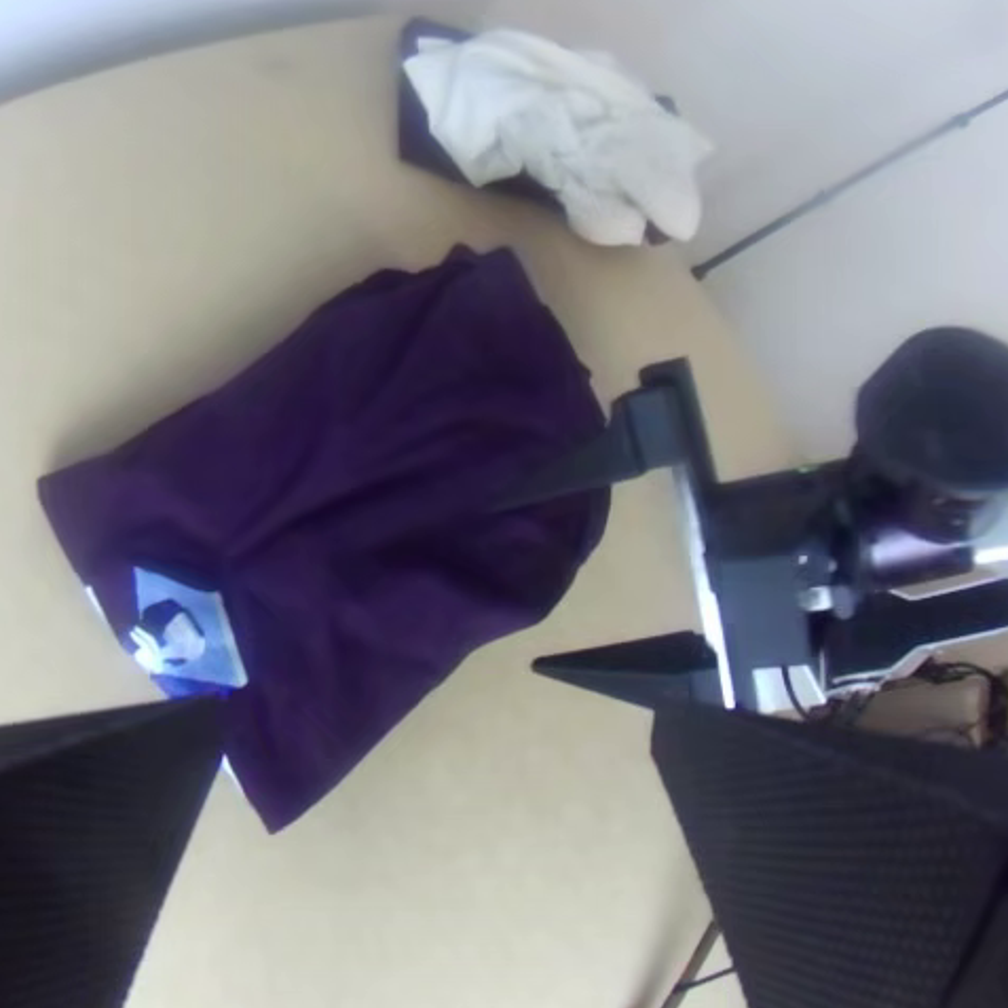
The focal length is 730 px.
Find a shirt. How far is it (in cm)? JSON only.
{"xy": [362, 476], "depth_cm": 34.4}
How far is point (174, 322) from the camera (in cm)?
37.5
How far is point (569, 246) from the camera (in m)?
0.587
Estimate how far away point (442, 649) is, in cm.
35.0
